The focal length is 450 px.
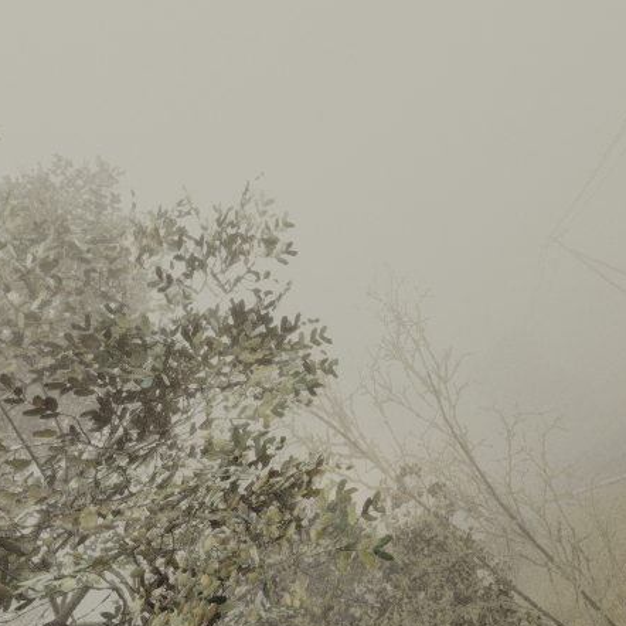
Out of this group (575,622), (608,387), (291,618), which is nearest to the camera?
(291,618)

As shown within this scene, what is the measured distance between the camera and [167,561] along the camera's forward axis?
356 centimetres

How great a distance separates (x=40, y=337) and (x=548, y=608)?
59.7 feet

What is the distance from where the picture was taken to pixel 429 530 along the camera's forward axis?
1056cm

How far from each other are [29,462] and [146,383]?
36.5 inches

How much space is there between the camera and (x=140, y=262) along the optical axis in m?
5.56

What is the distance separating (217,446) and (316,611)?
4.59 metres

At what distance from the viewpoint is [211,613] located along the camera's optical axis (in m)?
3.18

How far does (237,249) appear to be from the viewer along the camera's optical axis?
487 centimetres

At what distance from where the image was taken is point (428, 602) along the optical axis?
9.29 m

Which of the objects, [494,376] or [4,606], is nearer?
[4,606]

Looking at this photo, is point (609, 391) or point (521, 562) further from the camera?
point (609, 391)

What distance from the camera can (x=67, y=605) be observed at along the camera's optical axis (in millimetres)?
5404

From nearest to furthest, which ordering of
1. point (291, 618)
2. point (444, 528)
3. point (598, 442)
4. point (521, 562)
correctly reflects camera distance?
point (291, 618), point (444, 528), point (521, 562), point (598, 442)

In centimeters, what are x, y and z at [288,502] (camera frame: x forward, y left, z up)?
(395, 19, -156)

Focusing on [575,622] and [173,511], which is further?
[575,622]

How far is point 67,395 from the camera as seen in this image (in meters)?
8.69
